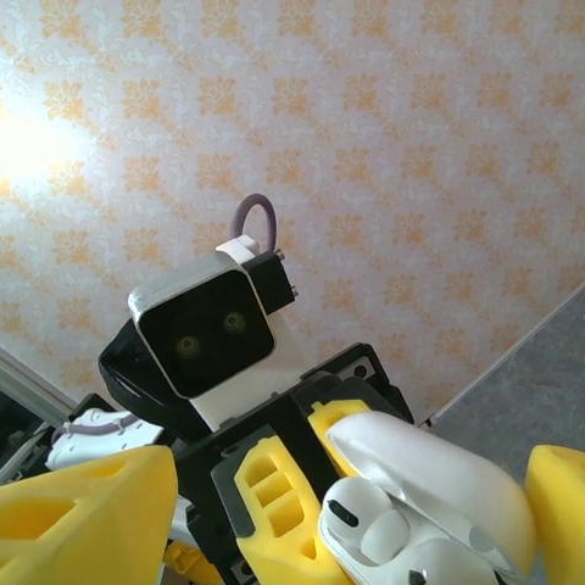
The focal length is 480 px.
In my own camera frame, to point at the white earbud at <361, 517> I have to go down.
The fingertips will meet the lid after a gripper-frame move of 20 mm right, 3 mm down and 2 mm back.
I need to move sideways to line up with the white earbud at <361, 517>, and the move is 3 mm right.
